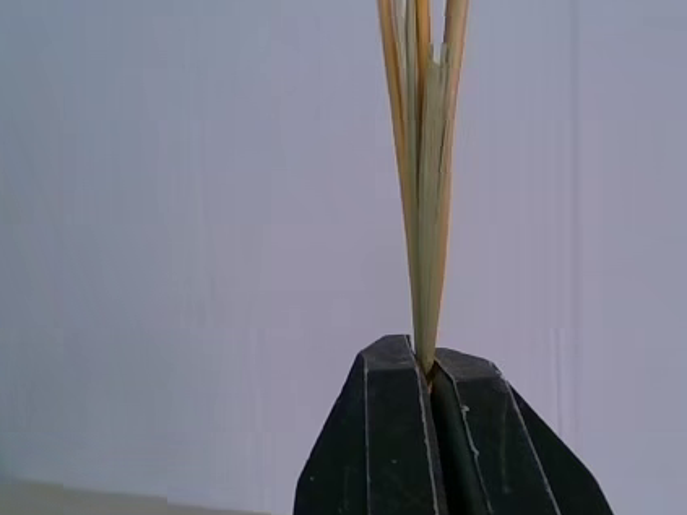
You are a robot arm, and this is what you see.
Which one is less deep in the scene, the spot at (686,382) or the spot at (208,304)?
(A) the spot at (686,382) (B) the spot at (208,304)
A
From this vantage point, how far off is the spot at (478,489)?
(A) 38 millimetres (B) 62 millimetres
B
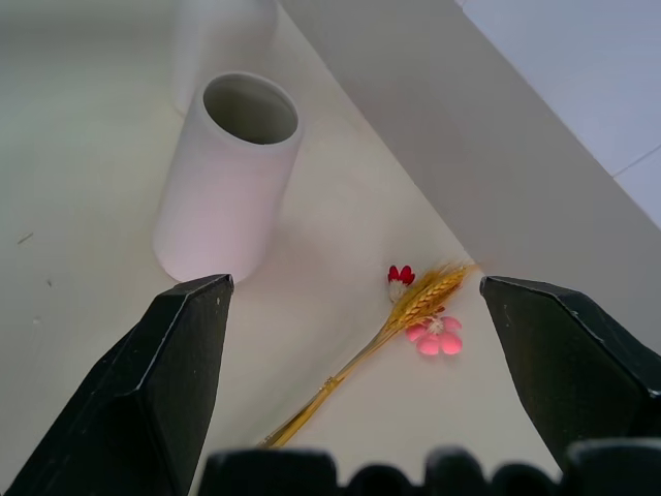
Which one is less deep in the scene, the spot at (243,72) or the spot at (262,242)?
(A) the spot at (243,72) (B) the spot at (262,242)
A
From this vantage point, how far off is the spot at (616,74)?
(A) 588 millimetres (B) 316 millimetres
A
